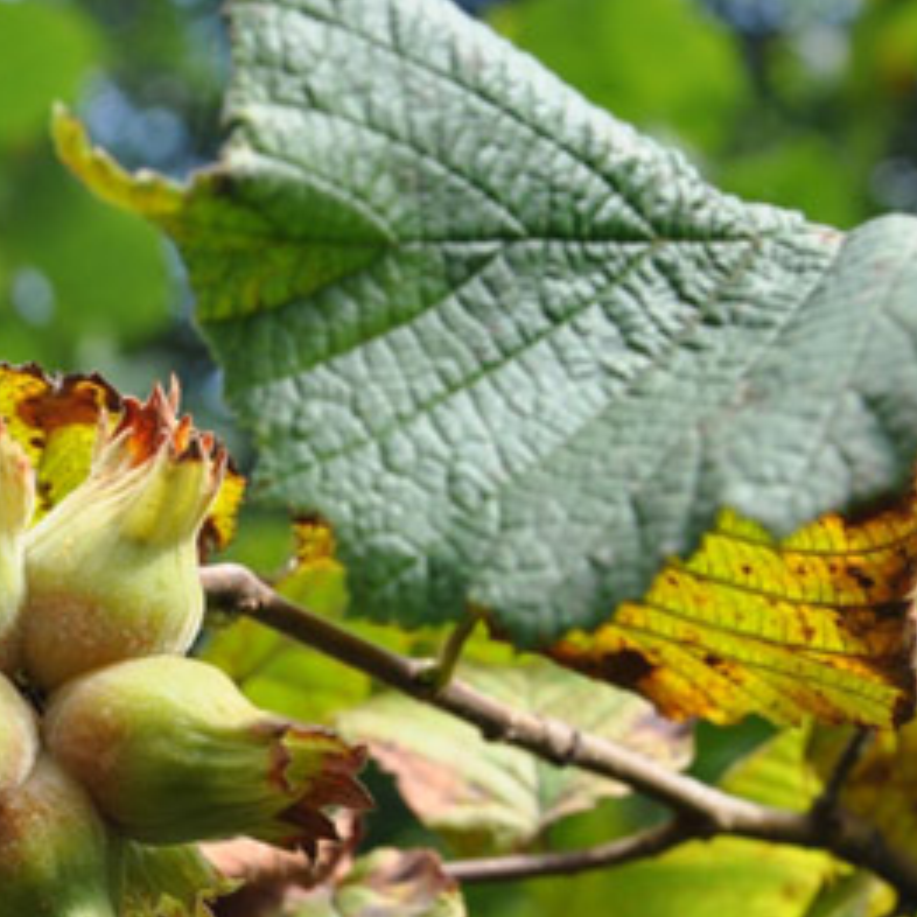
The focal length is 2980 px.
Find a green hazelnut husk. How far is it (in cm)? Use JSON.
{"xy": [197, 757], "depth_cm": 23.4}
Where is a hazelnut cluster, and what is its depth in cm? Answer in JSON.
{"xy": [15, 708], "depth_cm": 23.7}
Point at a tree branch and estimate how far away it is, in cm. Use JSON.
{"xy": [638, 768], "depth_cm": 29.4}
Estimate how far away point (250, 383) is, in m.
0.241
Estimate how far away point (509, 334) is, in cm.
24.4
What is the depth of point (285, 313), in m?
0.244
